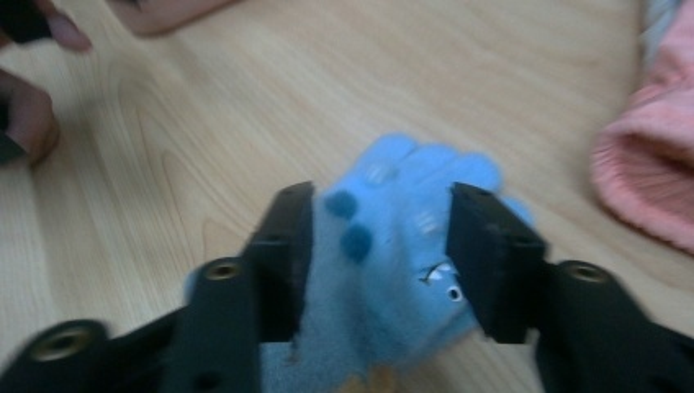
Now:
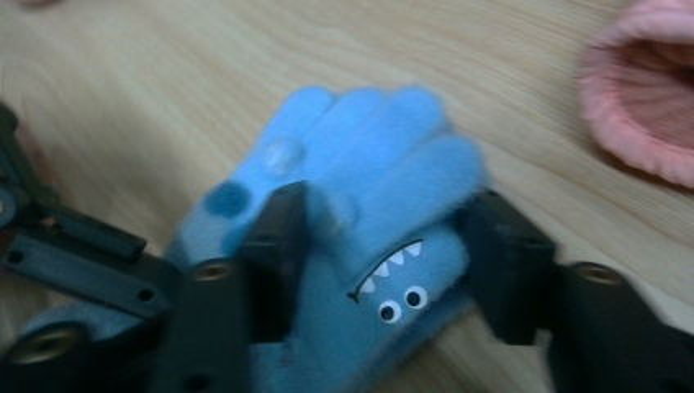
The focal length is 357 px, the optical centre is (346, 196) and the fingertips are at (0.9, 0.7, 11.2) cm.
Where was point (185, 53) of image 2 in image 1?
[276, 90]
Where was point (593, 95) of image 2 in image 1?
[600, 166]
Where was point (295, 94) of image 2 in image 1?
[384, 136]
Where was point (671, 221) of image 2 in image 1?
[653, 264]
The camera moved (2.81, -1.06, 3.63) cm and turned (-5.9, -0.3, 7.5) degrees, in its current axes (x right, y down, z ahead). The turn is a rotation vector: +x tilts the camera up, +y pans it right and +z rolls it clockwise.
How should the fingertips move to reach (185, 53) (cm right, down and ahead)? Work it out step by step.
Match in image 1: (276, 90)
Lens distortion: small
Without the rotation = (276, 90) rotated by (5.9, 0.3, -7.5) degrees = (259, 59)
Shift in x = 259 − 185 = 74 px
Pixels from centre = 259 − 346 = -87 px
Depth = (focal length × move right − pixels from centre × move ahead) ÷ shift = (357 × 2.81 − (-87) × 3.63) ÷ 74 = (1003.17 − (-315.81)) ÷ 74 = 1318.98 ÷ 74 = 17.8 cm
Right of the camera = (x − centre x) × depth ÷ focal length = (185 − 346) × 17.8 ÷ 357 = -8.0 cm
Down from the camera = (y − centre y) × depth ÷ focal length = (53 − 196) × 17.8 ÷ 357 = -7.1 cm
From the fingertips = (right, down, depth) − fingertips = (-8.0, -7.1, 17.8) − (0.9, 0.7, 11.2) = (-8.9, -7.8, 6.6) cm
Between the fingers? no
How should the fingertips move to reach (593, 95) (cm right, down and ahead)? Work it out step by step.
Match in image 1: (600, 166)
Lens distortion: small
Without the rotation = (600, 166) rotated by (5.9, 0.3, -7.5) degrees = (599, 94)
Shift in x = 599 − 593 = 6 px, too small to triangulate
Depth by eye ≈ 9.9 cm
Right of the camera = (x − centre x) × depth ÷ focal length = (593 − 346) × 9.9 ÷ 357 = 6.8 cm
Down from the camera = (y − centre y) × depth ÷ focal length = (95 − 196) × 9.9 ÷ 357 = -2.8 cm
From the fingertips = (right, down, depth) − fingertips = (6.8, -2.8, 9.9) − (0.9, 0.7, 11.2) = (5.9, -3.5, -1.3) cm
Between the fingers? no
